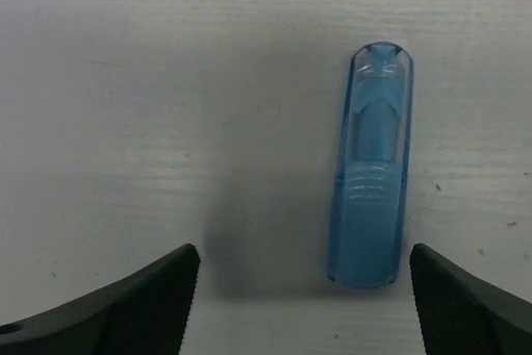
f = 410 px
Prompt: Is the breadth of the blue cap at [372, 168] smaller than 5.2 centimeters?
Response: Yes.

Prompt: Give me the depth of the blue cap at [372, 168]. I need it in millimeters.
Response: Around 133 millimeters.

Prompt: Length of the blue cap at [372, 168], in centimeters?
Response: I'd put the blue cap at [372, 168] at 8.3 centimeters.

